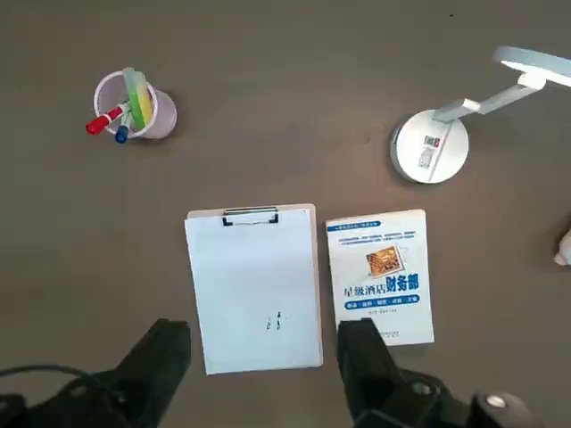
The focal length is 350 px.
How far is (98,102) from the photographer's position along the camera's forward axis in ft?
1.599

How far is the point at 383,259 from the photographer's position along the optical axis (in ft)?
1.966

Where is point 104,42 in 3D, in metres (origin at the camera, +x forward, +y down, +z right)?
(0.559, -0.287, -0.300)

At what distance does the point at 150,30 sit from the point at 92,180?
26.9 centimetres

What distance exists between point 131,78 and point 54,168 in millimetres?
254

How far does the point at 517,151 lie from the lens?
583 millimetres

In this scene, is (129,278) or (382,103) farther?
(129,278)

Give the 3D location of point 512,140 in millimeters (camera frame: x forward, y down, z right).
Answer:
(580, -131, 380)

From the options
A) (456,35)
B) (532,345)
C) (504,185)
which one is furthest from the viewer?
(532,345)

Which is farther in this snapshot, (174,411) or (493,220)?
(174,411)

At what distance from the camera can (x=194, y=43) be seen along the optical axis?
21.97 inches

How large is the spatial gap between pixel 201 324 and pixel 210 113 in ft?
1.232

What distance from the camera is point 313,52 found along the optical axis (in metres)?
0.559

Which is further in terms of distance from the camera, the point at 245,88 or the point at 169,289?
the point at 169,289

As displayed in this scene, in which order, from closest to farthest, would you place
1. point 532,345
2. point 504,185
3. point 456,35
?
point 456,35 < point 504,185 < point 532,345

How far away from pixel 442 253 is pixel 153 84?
57.5 centimetres

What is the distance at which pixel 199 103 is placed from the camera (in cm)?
57.3

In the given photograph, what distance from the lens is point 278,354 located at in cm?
64.2

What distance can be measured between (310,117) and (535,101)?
375mm

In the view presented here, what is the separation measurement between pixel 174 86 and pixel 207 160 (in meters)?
0.131

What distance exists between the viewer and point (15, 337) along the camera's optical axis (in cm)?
64.3

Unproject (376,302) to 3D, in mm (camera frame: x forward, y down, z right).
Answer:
(614, 152, 156)

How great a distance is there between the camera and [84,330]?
25.21 inches
